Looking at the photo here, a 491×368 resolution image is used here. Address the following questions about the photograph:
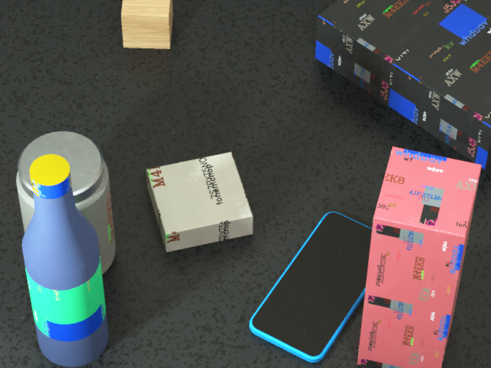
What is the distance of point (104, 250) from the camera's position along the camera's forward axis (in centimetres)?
144.0

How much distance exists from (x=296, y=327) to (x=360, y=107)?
0.859 feet

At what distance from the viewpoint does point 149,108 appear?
158.5 centimetres

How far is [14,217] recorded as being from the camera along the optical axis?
59.29 inches

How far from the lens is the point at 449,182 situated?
1.27 m

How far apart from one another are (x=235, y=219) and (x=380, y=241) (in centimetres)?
23.1

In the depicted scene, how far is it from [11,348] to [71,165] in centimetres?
17.1

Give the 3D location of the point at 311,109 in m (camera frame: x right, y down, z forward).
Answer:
(0.063, -0.071, 1.586)

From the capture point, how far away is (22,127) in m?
1.57

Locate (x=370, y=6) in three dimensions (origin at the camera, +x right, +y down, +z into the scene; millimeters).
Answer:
(119, -168, 1585)

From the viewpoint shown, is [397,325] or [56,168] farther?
[397,325]

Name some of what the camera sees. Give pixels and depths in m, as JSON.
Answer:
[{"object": "phone", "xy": [317, 289], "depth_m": 1.450}, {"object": "bottle", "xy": [64, 269], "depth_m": 1.300}]

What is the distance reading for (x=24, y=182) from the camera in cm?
136.6

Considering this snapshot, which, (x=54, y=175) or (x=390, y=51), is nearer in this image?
(x=54, y=175)

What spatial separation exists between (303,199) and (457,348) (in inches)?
8.02

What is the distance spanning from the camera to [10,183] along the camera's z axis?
1529mm

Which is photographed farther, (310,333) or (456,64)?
(456,64)

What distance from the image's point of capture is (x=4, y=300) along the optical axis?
1.45 meters
